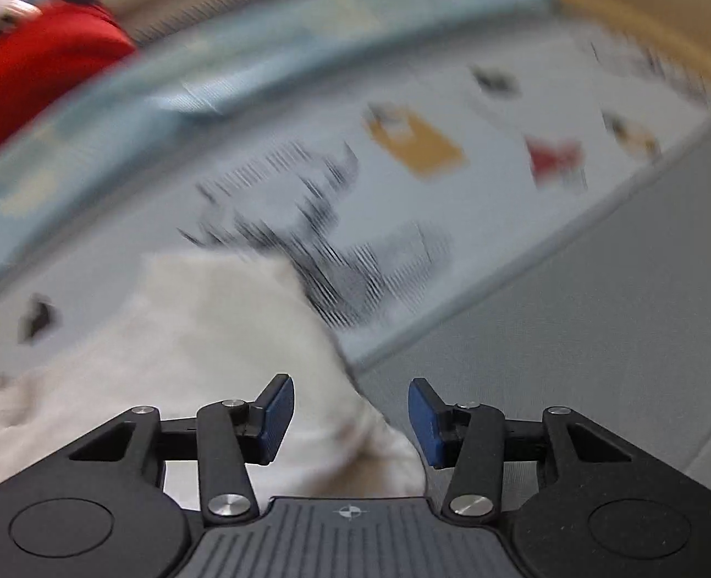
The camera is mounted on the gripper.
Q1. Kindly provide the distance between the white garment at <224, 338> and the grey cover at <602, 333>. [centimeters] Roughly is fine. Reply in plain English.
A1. Going straight from the white garment at <224, 338> to the grey cover at <602, 333> covers 28 cm.

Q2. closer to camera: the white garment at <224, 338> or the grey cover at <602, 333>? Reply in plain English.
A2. Of the grey cover at <602, 333> and the white garment at <224, 338>, the one nearer the lens is the grey cover.

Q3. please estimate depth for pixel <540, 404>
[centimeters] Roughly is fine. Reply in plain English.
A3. From the lens, pixel <540, 404> is about 24 cm away.

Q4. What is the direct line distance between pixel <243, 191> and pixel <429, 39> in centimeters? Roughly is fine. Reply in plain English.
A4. The estimated distance from pixel <429, 39> to pixel <243, 191> is 40 cm.

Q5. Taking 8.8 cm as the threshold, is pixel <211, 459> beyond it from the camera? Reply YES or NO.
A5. NO.

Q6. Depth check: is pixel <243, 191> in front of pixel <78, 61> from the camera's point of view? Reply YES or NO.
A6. YES.

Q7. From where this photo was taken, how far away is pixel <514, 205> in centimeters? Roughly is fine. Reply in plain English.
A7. From the lens, pixel <514, 205> is about 34 cm away.

